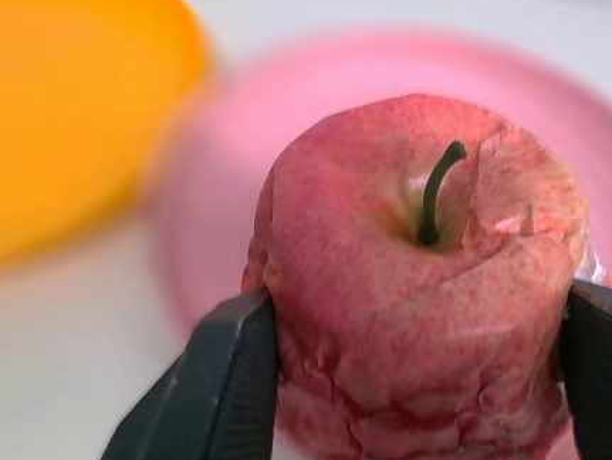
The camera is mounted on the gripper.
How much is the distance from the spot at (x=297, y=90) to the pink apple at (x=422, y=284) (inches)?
7.3 in
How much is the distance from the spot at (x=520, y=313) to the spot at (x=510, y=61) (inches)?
8.4 in
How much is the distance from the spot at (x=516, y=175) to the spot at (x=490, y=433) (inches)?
1.7 in
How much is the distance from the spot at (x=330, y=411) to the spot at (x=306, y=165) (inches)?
1.6 in
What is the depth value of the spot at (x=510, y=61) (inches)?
10.1 in
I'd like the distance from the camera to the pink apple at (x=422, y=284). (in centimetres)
7.8 cm
